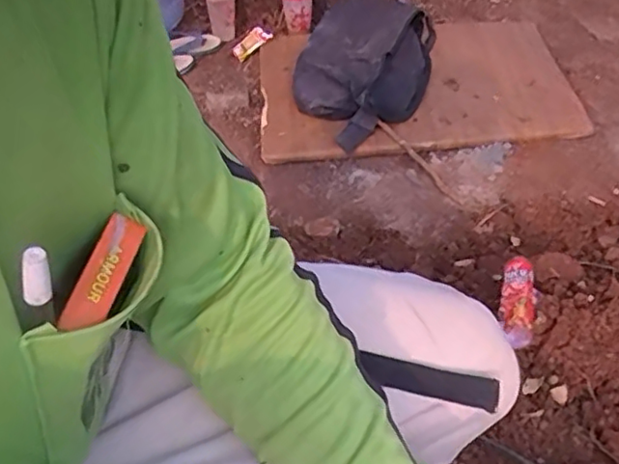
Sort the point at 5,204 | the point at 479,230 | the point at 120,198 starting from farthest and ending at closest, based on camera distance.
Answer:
1. the point at 479,230
2. the point at 120,198
3. the point at 5,204

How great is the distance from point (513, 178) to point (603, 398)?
63.2cm

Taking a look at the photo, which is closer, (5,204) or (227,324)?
(5,204)

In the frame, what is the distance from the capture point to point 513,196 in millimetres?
1281

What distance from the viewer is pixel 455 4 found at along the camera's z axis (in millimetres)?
1841

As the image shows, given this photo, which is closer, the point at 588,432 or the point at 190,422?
the point at 190,422

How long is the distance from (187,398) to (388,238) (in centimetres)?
81.6

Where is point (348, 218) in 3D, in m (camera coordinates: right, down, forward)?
(0.078, -0.027, 1.254)

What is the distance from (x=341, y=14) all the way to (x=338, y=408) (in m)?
1.316

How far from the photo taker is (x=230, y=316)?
0.369 m

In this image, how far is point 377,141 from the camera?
1375 millimetres

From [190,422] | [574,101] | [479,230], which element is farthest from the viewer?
[574,101]

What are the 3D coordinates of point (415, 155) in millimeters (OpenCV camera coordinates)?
(229, -165, 1344)

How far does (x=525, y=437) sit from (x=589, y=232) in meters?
0.547

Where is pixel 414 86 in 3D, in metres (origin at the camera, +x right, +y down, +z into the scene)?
(0.256, -0.355, 1.508)

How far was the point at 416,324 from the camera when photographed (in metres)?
0.498

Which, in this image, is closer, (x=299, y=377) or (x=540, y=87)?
(x=299, y=377)

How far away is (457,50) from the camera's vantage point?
5.229ft

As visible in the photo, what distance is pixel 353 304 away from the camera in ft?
1.660

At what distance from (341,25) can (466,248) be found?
66.7cm

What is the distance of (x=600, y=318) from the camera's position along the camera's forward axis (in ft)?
2.639

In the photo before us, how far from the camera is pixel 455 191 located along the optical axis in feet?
4.235

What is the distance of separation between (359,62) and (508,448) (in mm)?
949
